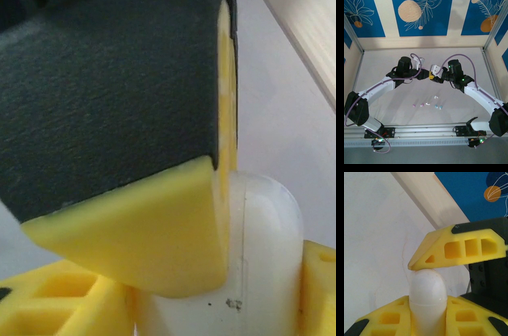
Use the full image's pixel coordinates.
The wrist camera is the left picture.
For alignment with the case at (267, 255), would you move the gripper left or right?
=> Right
